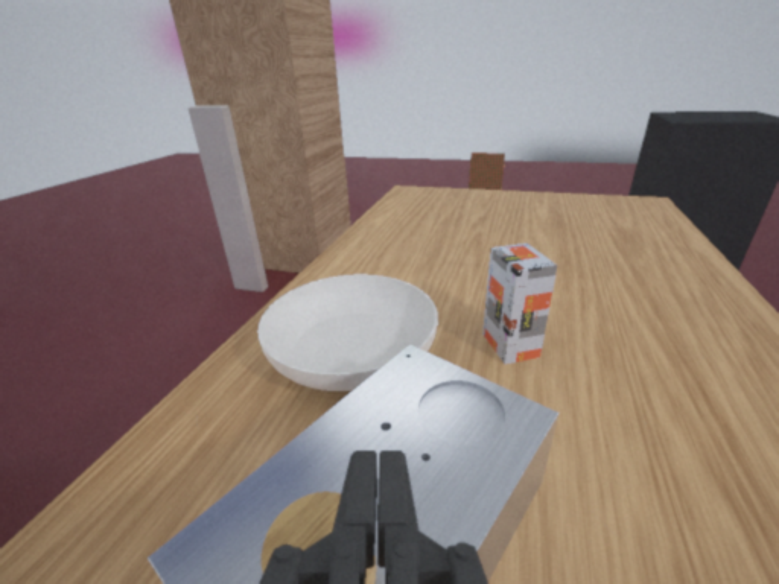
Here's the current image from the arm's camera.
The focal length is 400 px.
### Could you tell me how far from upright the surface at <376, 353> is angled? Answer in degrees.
90°

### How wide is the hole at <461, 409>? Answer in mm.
52 millimetres

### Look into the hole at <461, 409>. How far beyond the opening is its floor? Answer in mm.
4 millimetres

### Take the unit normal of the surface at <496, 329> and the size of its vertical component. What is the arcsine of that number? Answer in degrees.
0°

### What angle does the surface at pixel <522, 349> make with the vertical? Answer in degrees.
0°

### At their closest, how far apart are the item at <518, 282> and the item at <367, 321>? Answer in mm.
52 millimetres

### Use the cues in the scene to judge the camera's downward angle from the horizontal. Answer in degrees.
30°

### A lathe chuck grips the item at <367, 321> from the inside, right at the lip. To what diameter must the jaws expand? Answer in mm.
163 millimetres

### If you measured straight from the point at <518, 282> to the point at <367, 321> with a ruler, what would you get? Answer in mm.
171 millimetres

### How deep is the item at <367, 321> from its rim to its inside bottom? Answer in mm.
36 millimetres

